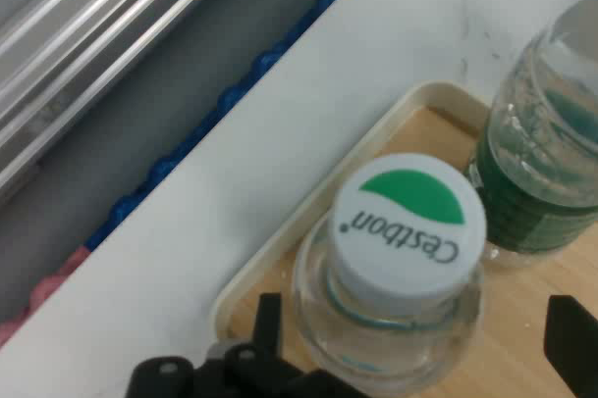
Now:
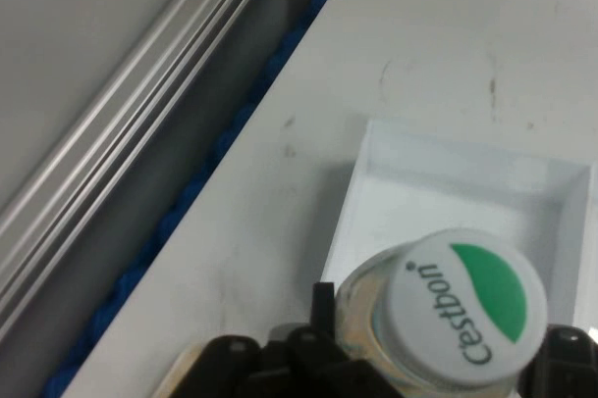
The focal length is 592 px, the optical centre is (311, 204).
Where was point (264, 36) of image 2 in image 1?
out of view
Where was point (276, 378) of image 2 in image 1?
moved
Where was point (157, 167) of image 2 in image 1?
out of view
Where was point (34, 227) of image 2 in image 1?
out of view
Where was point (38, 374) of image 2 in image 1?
[145, 145]
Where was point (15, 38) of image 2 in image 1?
out of view
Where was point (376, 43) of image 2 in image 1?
out of view
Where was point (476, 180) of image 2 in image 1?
out of view
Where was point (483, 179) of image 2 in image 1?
out of view
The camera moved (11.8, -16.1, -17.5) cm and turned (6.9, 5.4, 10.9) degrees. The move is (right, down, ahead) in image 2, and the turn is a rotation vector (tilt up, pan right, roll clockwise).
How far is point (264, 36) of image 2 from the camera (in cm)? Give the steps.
Match in image 1: out of view, so can't triangulate
Depth ≈ 94.3 cm
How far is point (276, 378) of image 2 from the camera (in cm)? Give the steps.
Match in image 1: it moved, so can't triangulate
Depth ≈ 12.5 cm
